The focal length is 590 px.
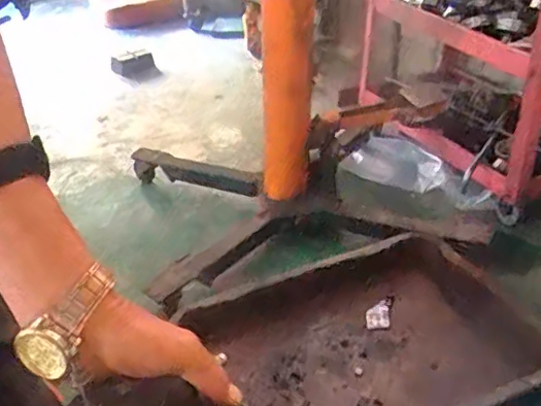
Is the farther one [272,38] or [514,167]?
[514,167]

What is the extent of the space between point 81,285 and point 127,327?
0.038 m

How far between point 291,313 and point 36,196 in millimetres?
952

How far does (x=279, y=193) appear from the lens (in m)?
1.488

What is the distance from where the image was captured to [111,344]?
0.347 m

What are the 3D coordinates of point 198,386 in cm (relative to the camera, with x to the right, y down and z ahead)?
(-4.7, 11.9, 37.4)

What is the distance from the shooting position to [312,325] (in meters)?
1.202

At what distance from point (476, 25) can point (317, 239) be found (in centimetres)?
63.7

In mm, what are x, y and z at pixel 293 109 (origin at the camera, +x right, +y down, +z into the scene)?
(50, -210, 1335)

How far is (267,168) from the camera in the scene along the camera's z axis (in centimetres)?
148.0

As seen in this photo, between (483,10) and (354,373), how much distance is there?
896 millimetres

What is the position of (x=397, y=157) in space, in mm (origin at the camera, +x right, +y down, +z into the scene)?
(377, -136, 1786)

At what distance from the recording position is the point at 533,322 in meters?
1.212

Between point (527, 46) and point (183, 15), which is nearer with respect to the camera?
point (527, 46)

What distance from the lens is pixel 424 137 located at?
5.618ft

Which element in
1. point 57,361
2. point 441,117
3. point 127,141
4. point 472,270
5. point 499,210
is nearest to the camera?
point 57,361

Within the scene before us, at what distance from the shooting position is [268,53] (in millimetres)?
1310

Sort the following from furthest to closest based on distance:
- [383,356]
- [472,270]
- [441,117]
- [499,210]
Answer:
[441,117] > [499,210] > [472,270] > [383,356]

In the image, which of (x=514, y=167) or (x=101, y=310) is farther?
(x=514, y=167)

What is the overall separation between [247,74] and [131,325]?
6.728ft

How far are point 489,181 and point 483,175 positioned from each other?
21mm

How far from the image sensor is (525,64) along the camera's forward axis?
4.375 ft

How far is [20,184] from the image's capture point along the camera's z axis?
1.111 ft
